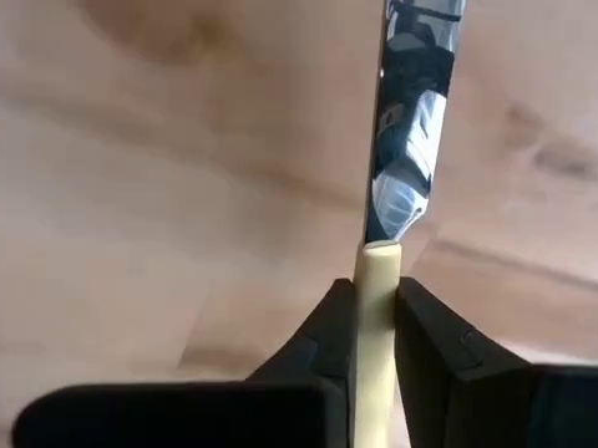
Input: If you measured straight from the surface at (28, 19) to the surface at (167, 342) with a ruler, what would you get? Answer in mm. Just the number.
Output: 106
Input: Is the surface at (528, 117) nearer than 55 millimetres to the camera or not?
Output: No.
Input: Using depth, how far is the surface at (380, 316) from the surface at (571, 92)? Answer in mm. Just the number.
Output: 95
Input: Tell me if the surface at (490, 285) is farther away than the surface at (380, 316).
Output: Yes.
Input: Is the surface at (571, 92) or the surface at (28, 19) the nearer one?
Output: surface at (28, 19)
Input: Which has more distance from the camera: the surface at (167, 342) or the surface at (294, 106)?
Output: surface at (167, 342)
